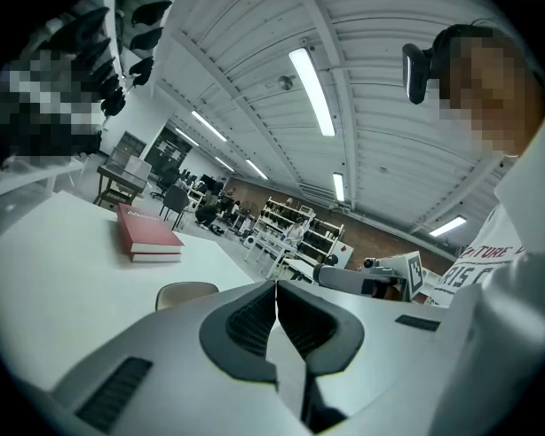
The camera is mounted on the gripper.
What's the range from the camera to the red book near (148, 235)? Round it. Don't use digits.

Thirty centimetres.

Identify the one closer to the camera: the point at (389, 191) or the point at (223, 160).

The point at (389, 191).

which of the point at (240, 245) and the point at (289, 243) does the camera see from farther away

The point at (240, 245).

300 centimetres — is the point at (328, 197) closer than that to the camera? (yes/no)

No.

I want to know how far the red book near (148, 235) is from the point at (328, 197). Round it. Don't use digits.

Four hundred thirty-three centimetres.

